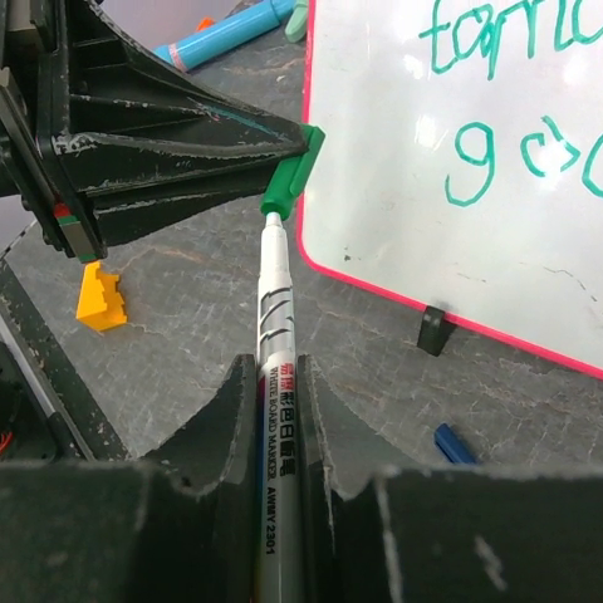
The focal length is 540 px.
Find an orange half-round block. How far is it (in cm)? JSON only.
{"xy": [102, 307], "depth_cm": 52.3}
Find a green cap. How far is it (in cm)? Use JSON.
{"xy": [290, 176], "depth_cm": 18.8}
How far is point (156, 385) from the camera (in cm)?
48.7
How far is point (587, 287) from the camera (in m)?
0.300
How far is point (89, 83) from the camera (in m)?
0.203
